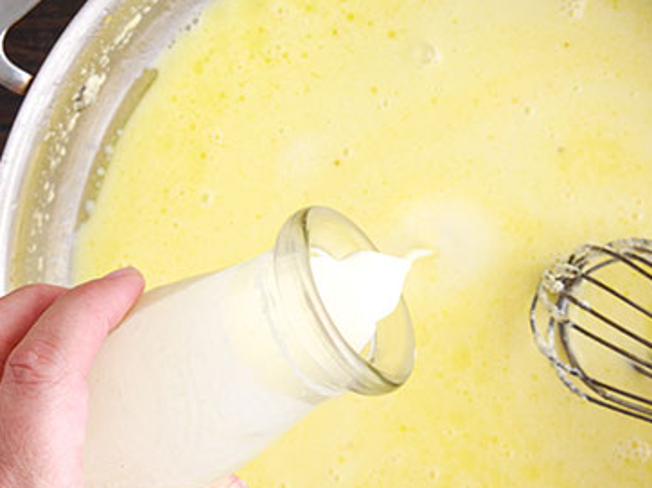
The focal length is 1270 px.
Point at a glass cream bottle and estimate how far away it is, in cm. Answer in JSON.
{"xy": [237, 363], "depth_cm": 32.5}
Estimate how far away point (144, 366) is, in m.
0.34
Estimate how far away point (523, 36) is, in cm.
46.2
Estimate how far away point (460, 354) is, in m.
0.46
